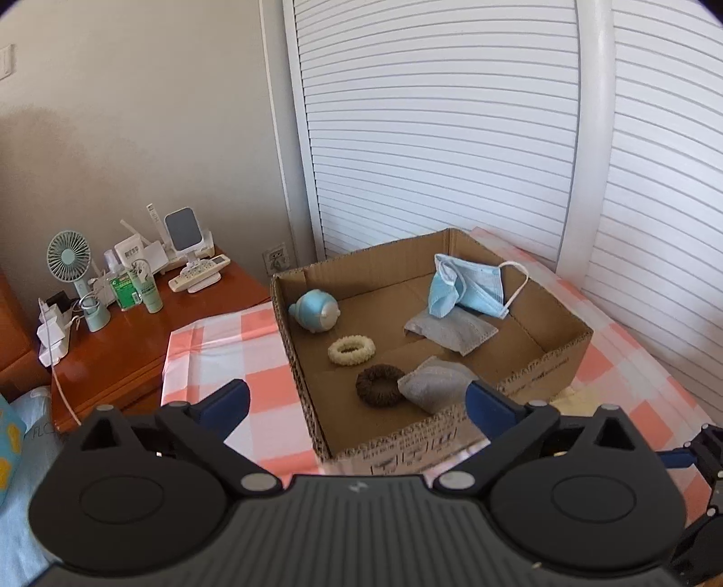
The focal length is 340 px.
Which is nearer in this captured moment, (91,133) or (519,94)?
(519,94)

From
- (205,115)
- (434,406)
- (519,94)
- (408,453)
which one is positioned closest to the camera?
(408,453)

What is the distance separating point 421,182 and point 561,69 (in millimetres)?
374

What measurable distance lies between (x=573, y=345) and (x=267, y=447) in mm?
285

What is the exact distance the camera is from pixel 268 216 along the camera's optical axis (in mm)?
973

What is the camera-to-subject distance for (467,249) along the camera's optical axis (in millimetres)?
422

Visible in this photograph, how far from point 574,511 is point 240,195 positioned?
0.977 meters

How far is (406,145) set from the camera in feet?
2.076

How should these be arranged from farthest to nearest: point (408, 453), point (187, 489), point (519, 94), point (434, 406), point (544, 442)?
1. point (519, 94)
2. point (434, 406)
3. point (408, 453)
4. point (544, 442)
5. point (187, 489)

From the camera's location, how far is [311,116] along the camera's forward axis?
809 mm

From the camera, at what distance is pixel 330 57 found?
644 mm

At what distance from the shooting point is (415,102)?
1.838ft

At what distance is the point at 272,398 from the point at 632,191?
515 millimetres

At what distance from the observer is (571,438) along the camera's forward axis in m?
0.075

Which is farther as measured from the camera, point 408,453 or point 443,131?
point 443,131

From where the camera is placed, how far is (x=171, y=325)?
1.756 ft

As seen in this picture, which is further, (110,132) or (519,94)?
(110,132)

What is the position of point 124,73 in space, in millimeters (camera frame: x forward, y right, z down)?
(506, -549, -542)

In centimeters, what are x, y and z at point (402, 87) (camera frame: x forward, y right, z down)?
(56.0, 8.9, -42.4)

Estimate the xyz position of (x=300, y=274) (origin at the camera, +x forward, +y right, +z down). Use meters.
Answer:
(0.393, -0.066, -0.033)

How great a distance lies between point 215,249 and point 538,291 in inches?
28.06

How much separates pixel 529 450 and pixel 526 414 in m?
0.022

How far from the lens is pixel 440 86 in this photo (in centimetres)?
49.9
